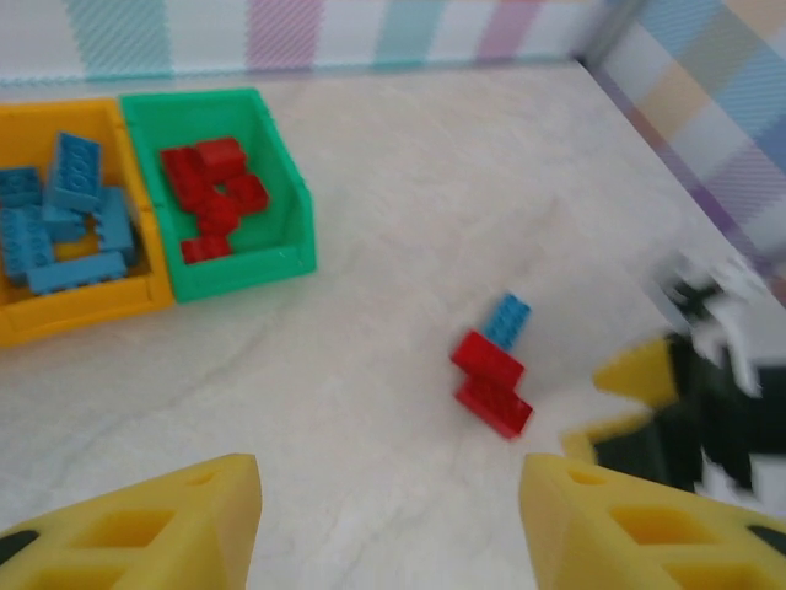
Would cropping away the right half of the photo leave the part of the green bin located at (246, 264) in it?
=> Yes
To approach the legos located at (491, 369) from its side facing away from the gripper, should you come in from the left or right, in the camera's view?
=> Right
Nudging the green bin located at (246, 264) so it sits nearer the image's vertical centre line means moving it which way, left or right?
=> Right
